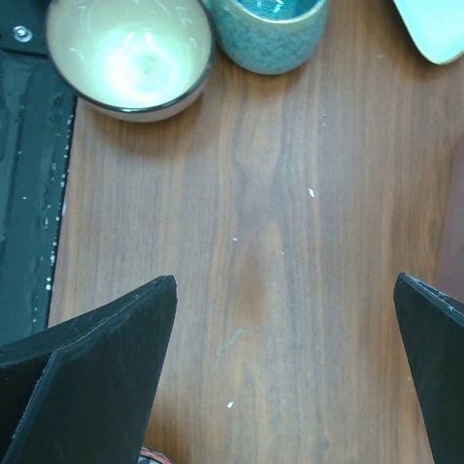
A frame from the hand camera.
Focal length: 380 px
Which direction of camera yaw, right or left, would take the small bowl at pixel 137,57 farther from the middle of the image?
right
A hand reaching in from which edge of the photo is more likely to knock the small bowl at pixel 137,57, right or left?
left
